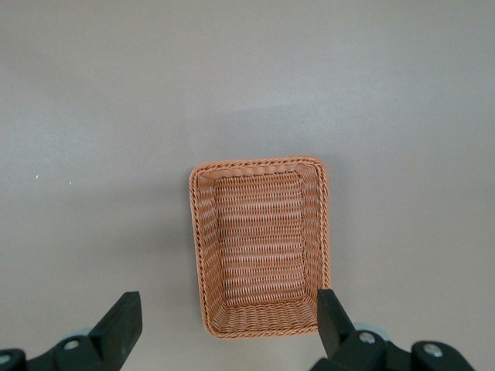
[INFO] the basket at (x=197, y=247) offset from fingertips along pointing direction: 38 cm
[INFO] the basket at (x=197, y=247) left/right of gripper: Left
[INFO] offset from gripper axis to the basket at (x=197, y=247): 8 cm left; 10 cm down
